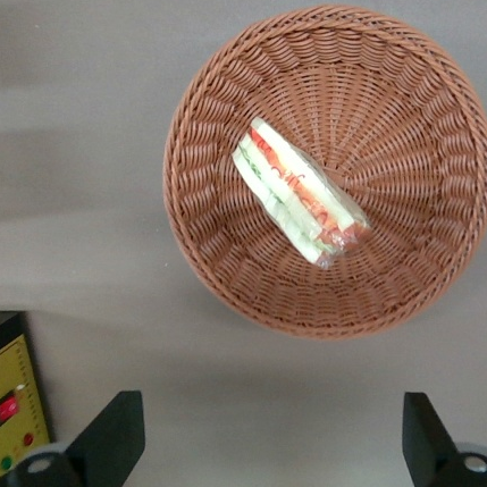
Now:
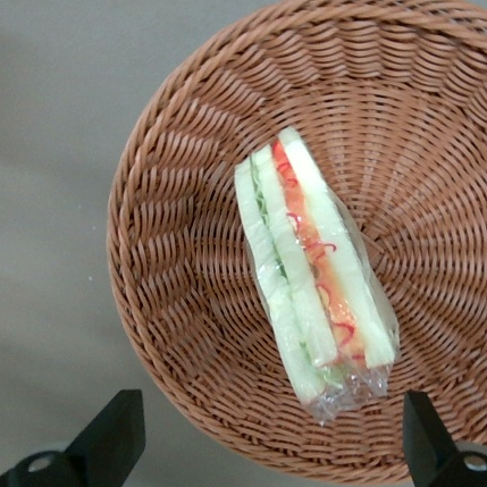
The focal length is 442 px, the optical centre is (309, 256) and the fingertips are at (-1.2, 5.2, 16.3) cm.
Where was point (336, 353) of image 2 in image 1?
[322, 229]
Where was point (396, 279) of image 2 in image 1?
[360, 189]
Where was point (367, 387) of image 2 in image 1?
[346, 243]
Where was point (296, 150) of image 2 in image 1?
[265, 130]
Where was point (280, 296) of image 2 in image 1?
[282, 213]
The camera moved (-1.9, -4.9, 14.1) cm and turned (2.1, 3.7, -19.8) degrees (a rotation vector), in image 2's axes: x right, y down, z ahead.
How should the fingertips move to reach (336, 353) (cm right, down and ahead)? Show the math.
In image 1: (322, 229)
Lens distortion: small
Corrected for the turn = (322, 229) rotated by (-2.1, -3.7, 19.8) degrees = (300, 246)
Parallax in y = 246 - 353 = -107 px
Pixels from centre = 246 - 256 = -10 px
Depth = (focal length × move down - pixels from centre × move ahead) / parallax = (442 × (-4.9) - (-10) × 14.1) / (-107) = (-2165.8 - (-141)) / (-107) = -2024.8 / (-107) = 18.9 cm
Right of the camera = (x - centre x) × depth / focal length = (336 - 309) × 18.9 / 442 = 1.2 cm
Down from the camera = (y - centre y) × depth / focal length = (353 - 256) × 18.9 / 442 = 4.1 cm
Offset = (right, down, depth) - fingertips = (1.2, 4.1, 18.9) - (-1.2, 5.2, 16.3) = (2.4, -1.1, 2.6) cm
Between the fingers? no
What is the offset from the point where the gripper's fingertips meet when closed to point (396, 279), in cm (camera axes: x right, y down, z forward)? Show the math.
In image 1: (360, 189)
Lens distortion: small
Corrected for the turn = (360, 189) rotated by (-2.1, -3.7, 19.8) degrees = (348, 222)
Parallax in y = 222 - 279 = -57 px
Pixels from centre = 222 - 256 = -34 px
Depth = (focal length × move down - pixels from centre × move ahead) / parallax = (442 × (-4.9) - (-34) × 14.1) / (-57) = (-2165.8 - (-479.4)) / (-57) = -1686.4 / (-57) = 29.6 cm
Right of the camera = (x - centre x) × depth / focal length = (396 - 309) × 29.6 / 442 = 5.8 cm
Down from the camera = (y - centre y) × depth / focal length = (279 - 256) × 29.6 / 442 = 1.5 cm
Offset = (right, down, depth) - fingertips = (5.8, 1.5, 29.6) - (-1.2, 5.2, 16.3) = (7.0, -3.7, 13.3) cm
Between the fingers? no
